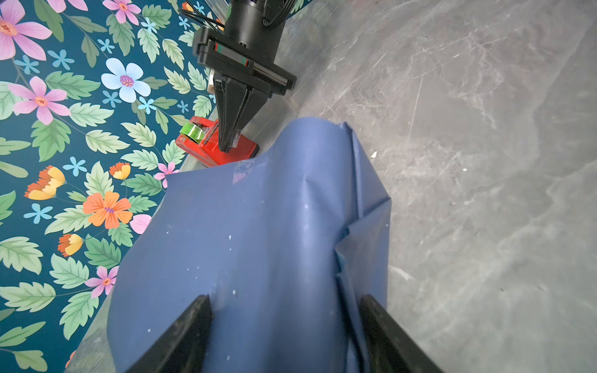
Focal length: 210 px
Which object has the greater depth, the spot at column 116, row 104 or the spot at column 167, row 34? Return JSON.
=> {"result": "spot at column 167, row 34"}
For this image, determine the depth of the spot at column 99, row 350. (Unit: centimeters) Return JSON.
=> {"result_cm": 32.1}
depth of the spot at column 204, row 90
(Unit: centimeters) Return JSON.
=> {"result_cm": 60.5}
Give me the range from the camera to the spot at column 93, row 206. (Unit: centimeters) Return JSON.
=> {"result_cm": 43.1}
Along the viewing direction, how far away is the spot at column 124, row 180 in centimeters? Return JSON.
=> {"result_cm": 46.9}
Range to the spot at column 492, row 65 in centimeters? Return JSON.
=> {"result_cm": 15.0}
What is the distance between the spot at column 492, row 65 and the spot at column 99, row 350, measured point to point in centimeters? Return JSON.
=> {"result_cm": 56.8}
